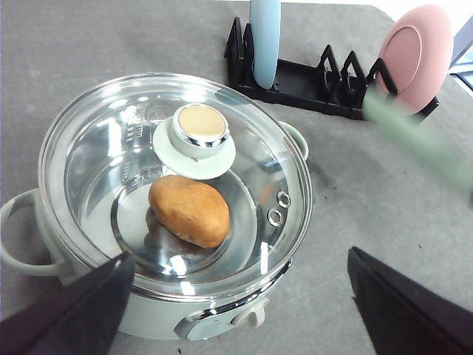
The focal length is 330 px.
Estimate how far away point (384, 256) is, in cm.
49.6
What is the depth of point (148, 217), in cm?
38.1
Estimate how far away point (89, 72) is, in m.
0.54
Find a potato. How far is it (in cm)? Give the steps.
Position in the image: (188, 206)
Edge pixels: (149, 193), (228, 225)
Size in the image = √((228 − 149)² + (225 − 193)²) = 85 px
Physical size ≈ 8.7 cm
Depth = focal length × physical size / size in the image = 330 × 8.7 / 85 = 33.8 cm
